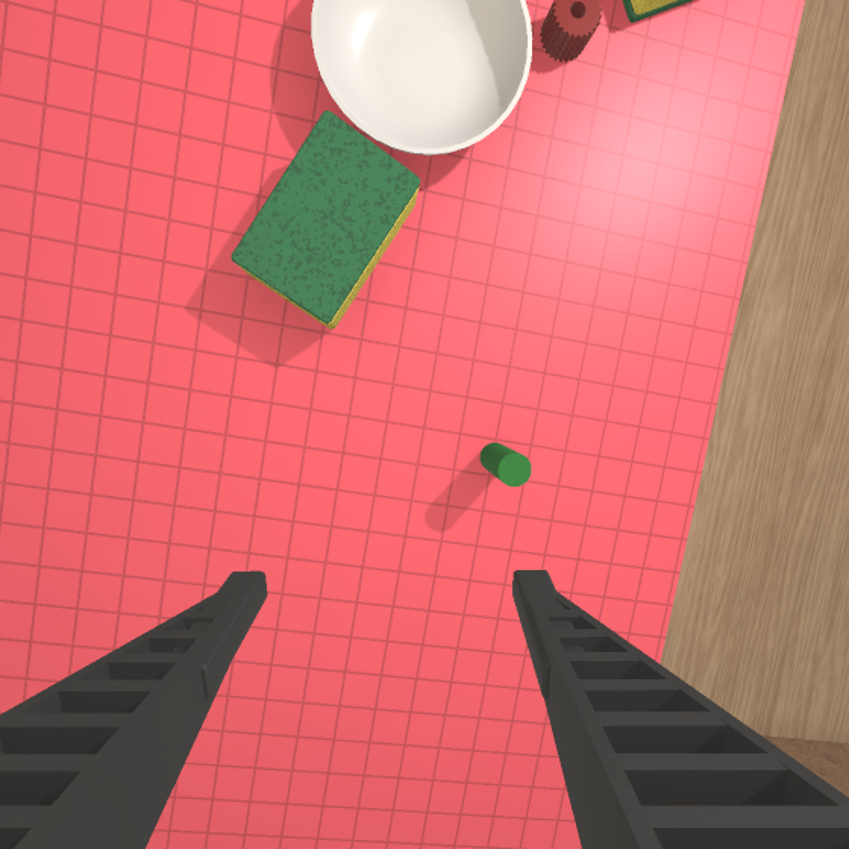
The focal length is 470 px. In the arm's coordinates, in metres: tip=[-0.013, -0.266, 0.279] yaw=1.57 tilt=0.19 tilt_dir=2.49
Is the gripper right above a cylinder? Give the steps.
Cylinder: at (505, 464)
Spot straight below the gripper: (379, 454)
Error right in the picture ≈ 0.075 m
Error up in the picture ≈ 0.000 m
Picture right, in the arm's axes = (cos(yaw), sin(yaw)) = (cos(1.57), sin(1.57)) = (0.001, 1.000)
Picture up, in the arm's axes = (-sin(yaw), cos(yaw)) = (-1.000, 0.001)
Move = error right · picture right + error up · picture up = 0.075 · (0.001, 1.000) + 0.000 · (-1.000, 0.001) = (0.000, 0.075) m
Goal = tip + move = (-0.013, -0.266) + (0.000, 0.075) = (-0.013, -0.191) m
Length of the move = √(0.000² + 0.075²) = 0.075 m
Lined up (within 0.02 m)? 0.075 ≥ 0.02, so no
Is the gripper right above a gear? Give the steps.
Gear: at (569, 28)
Spot straight below the gripper: (379, 454)
Error right in the picture ≈ 0.120 m
Error up in the picture ≈ 0.264 m
Picture right, in the arm's axes = (cos(yaw), sin(yaw)) = (cos(1.57), sin(1.57)) = (0.001, 1.000)
Picture up, in the arm's axes = (-sin(yaw), cos(yaw)) = (-1.000, 0.001)
Move = error right · picture right + error up · picture up = 0.120 · (0.001, 1.000) + 0.264 · (-1.000, 0.001) = (-0.264, 0.120) m
Goal = tip + move = (-0.013, -0.266) + (-0.264, 0.120) = (-0.277, -0.146) m
Length of the move = √((-0.264)² + 0.120²) = 0.290 m
Lined up (within 0.02 m)? 0.290 ≥ 0.02, so no
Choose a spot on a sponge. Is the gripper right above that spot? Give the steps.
Sponge: at (328, 220)
Spot straight below the gripper: (379, 454)
Error right in the picture ≈ -0.027 m
Error up in the picture ≈ 0.142 m
Picture right, in the arm's axes = (cos(yaw), sin(yaw)) = (cos(1.57), sin(1.57)) = (0.001, 1.000)
Picture up, in the arm's axes = (-sin(yaw), cos(yaw)) = (-1.000, 0.001)
Move = error right · picture right + error up · picture up = -0.027 · (0.001, 1.000) + 0.142 · (-1.000, 0.001) = (-0.142, -0.027) m
Goal = tip + move = (-0.013, -0.266) + (-0.142, -0.027) = (-0.155, -0.293) m
Length of the move = √((-0.142)² + (-0.027)²) = 0.145 m
Lined up (within 0.02 m)? 0.145 ≥ 0.02, so no
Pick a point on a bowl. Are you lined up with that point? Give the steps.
Bowl: at (423, 67)
Spot straight below the gripper: (379, 454)
Error right in the picture ≈ 0.033 m
Error up in the picture ≈ 0.249 m
Picture right, in the arm's axes = (cos(yaw), sin(yaw)) = (cos(1.57), sin(1.57)) = (0.001, 1.000)
Picture up, in the arm's axes = (-sin(yaw), cos(yaw)) = (-1.000, 0.001)
Move = error right · picture right + error up · picture up = 0.033 · (0.001, 1.000) + 0.249 · (-1.000, 0.001) = (-0.249, 0.033) m
Goal = tip + move = (-0.013, -0.266) + (-0.249, 0.033) = (-0.262, -0.233) m
Length of the move = √((-0.249)² + 0.033²) = 0.251 m
Lined up (within 0.02 m)? 0.251 ≥ 0.02, so no
